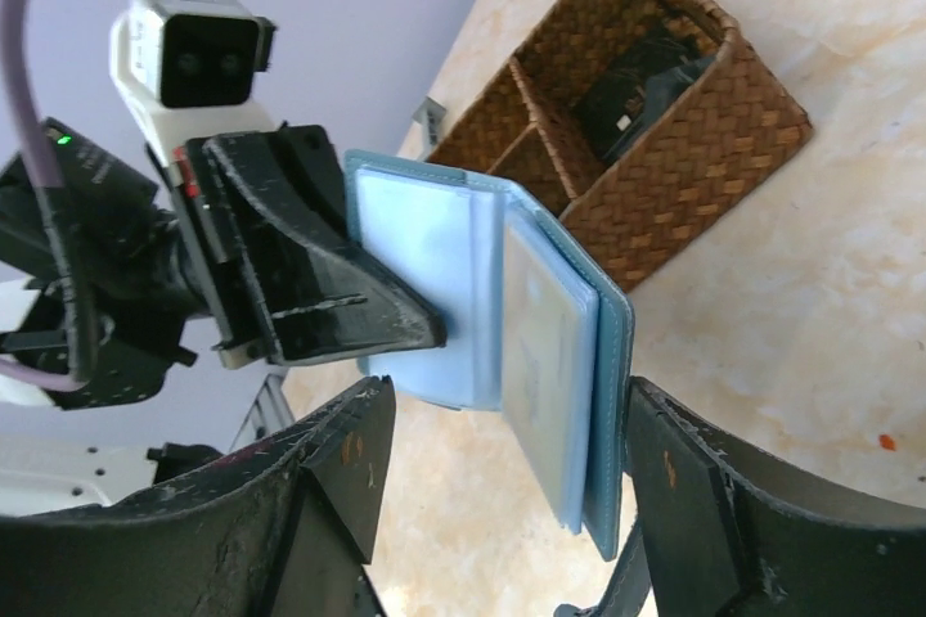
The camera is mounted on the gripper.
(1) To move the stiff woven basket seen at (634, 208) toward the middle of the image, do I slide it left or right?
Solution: left
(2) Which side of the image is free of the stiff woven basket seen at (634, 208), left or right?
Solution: left
